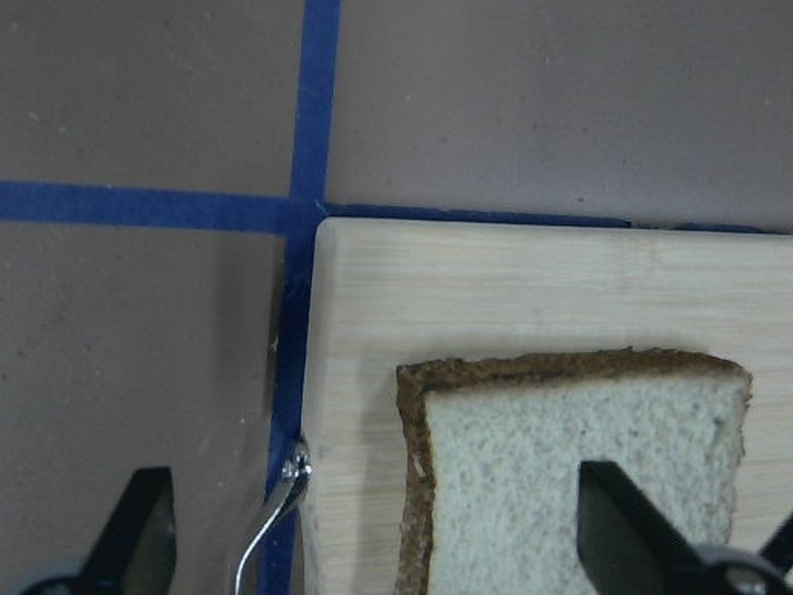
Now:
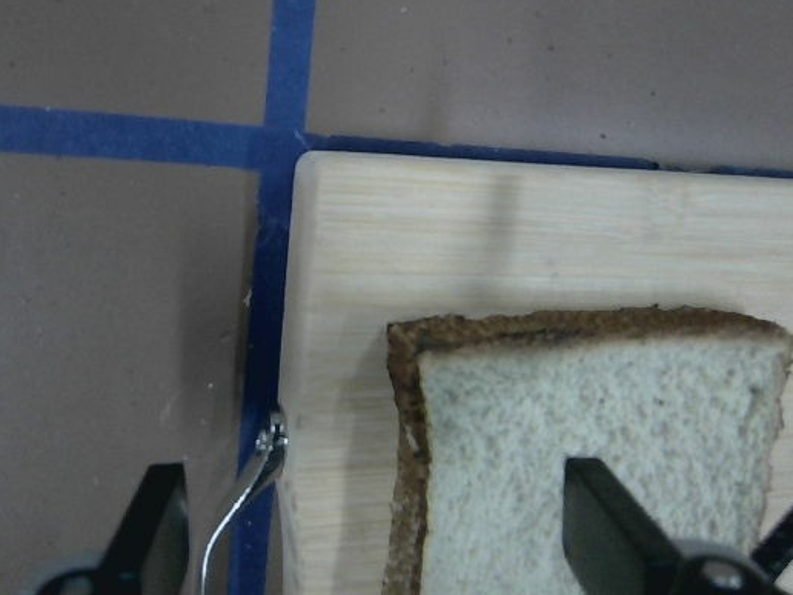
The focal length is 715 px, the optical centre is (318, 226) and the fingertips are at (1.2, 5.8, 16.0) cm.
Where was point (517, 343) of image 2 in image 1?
[508, 383]
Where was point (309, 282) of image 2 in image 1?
[329, 331]
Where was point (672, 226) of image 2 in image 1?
[642, 279]
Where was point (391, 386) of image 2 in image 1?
[400, 421]
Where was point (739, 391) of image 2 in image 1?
[704, 423]
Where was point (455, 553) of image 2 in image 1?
[457, 567]
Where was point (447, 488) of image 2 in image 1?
[450, 509]
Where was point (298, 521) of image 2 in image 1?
[320, 540]
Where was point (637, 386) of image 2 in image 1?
[613, 419]
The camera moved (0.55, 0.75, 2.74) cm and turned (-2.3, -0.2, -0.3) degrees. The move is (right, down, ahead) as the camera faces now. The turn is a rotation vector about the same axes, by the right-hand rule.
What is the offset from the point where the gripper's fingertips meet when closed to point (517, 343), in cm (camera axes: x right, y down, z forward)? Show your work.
In image 1: (508, 383)
Lens distortion: small
Corrected for the turn = (508, 383) rotated by (2.3, 0.2, 0.3) degrees = (508, 354)
Disparity in y = 354 − 343 = 11 px
Pixels from centre = 354 − 226 = 128 px
Depth = (focal length × move down − pixels from centre × move ahead) ÷ disparity = (715 × 0.75 − 128 × 2.74) ÷ 11 = (536.25 − 350.72) ÷ 11 = 185.53 ÷ 11 = 16.9 cm
Right of the camera = (x − centre x) × depth ÷ focal length = (517 − 318) × 16.9 ÷ 715 = 4.7 cm
Down from the camera = (y − centre y) × depth ÷ focal length = (343 − 226) × 16.9 ÷ 715 = 2.8 cm
From the fingertips = (right, down, depth) − fingertips = (4.7, 2.8, 16.9) − (1.2, 5.8, 16.0) = (3.5, -3.0, 0.9) cm
Is that point where the fingertips would close? no
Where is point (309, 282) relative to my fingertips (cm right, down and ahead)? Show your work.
In image 1: (329, 331)
Lens distortion: small
Corrected for the turn = (329, 331) rotated by (2.3, 0.2, 0.3) degrees = (331, 302)
Disparity in x = 331 − 309 = 22 px
Pixels from centre = 331 − 318 = 13 px
Depth = (focal length × move right − pixels from centre × move ahead) ÷ disparity = (715 × 0.55 − 13 × 2.74) ÷ 22 = (393.25 − 35.62) ÷ 22 = 357.63 ÷ 22 = 16.3 cm
Right of the camera = (x − centre x) × depth ÷ focal length = (309 − 318) × 16.3 ÷ 715 = -0.2 cm
Down from the camera = (y − centre y) × depth ÷ focal length = (282 − 226) × 16.3 ÷ 715 = 1.3 cm
From the fingertips = (right, down, depth) − fingertips = (-0.2, 1.3, 16.3) − (1.2, 5.8, 16.0) = (-1.4, -4.5, 0.3) cm
Is that point where the fingertips would close? no
